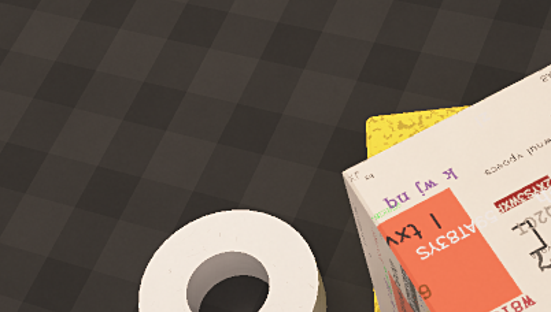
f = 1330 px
Q1. depth from camera for point column 329, row 238
Measure in millimeters. No need to be exact.
A1. 522

Q2. Need depth of point column 274, row 270 from the camera. Measure in millimeters. No need to be exact.
A2. 497

Q3. From the viewpoint of this shot, is point column 310, row 241 under 900 mm away? (Y/N)
A3. Y

Q4. Between point column 215, row 186 and point column 440, row 307, what's closest to the camera?
A4. point column 440, row 307

